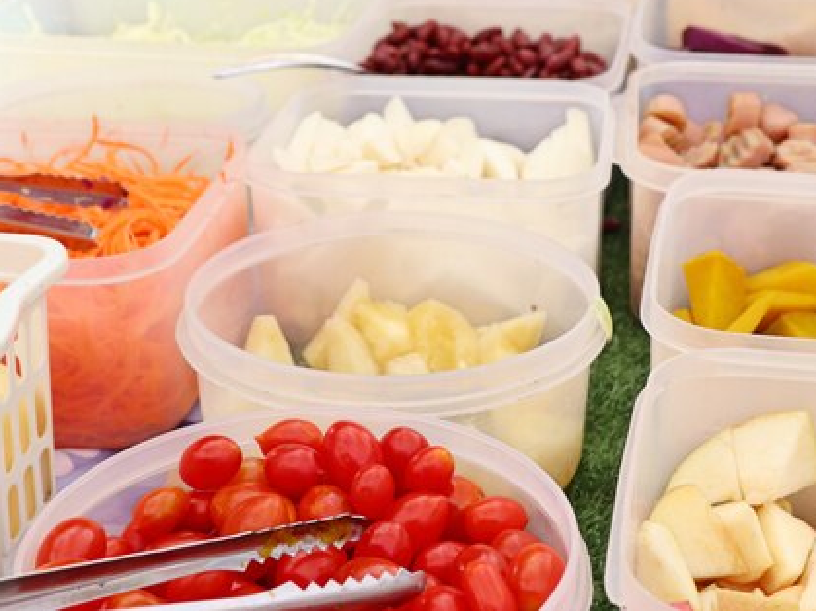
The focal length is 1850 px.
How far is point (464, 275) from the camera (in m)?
0.87
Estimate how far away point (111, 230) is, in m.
0.85
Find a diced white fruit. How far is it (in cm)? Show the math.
Position in the image: (698, 534)
Edges: (668, 491), (729, 575)
Apparent span = √((729 - 668)² + (575 - 491)²) = 104 px
True span ≈ 4.0 cm
Distance from the camera = focal length · true span / apparent span = 1850 · 4.0 / 104 = 71.2 cm
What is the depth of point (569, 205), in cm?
88.5
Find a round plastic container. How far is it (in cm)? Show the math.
Position in the image: (404, 277)
Edges: (185, 300), (602, 347)
Apparent span = √((602 - 185)² + (347 - 300)²) = 420 px
True span ≈ 19.0 cm
Distance from the camera = focal length · true span / apparent span = 1850 · 19.0 / 420 = 83.7 cm
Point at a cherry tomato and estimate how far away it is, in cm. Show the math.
Position in the image: (259, 514)
Edges: (221, 528), (295, 504)
Apparent span = √((295 - 221)² + (528 - 504)²) = 78 px
True span ≈ 2.9 cm
Distance from the camera = focal length · true span / apparent span = 1850 · 2.9 / 78 = 68.8 cm
